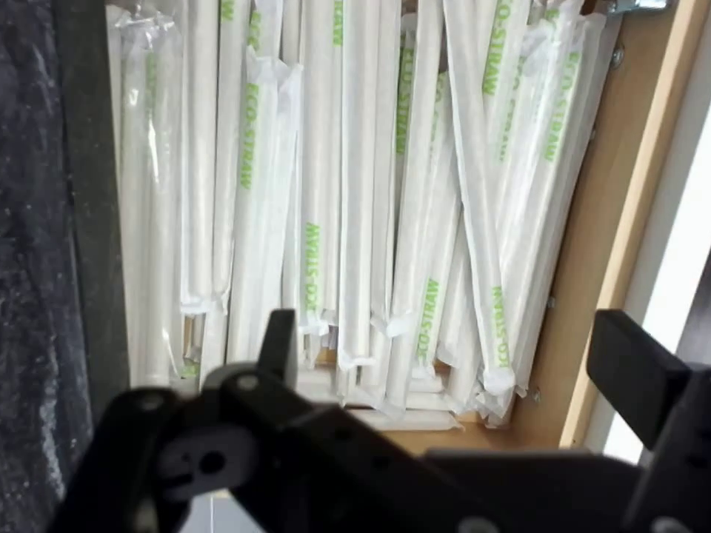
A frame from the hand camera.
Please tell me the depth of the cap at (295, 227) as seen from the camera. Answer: I don't see any cap in this image.
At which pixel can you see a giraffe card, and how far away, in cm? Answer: I can't answer that: there isn't a giraffe card in the photo.
